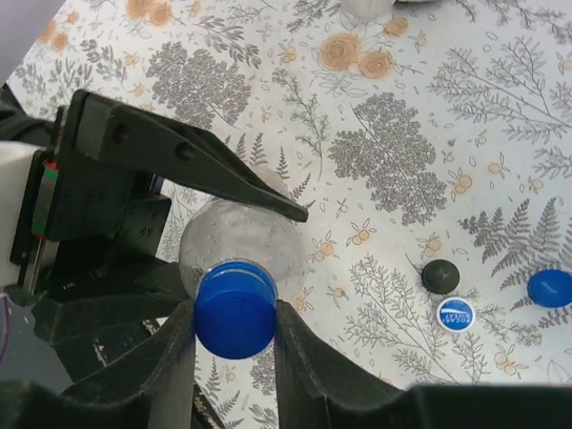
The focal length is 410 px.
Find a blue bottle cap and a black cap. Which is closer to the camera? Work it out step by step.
Blue bottle cap: pixel (552, 288), depth ≈ 31.3 cm
Black cap: pixel (441, 276), depth ≈ 34.4 cm
Comparison: 31.3 < 34.4
Closer to the camera: blue bottle cap
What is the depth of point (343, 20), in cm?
41.2
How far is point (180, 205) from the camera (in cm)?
46.9
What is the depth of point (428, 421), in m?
0.032
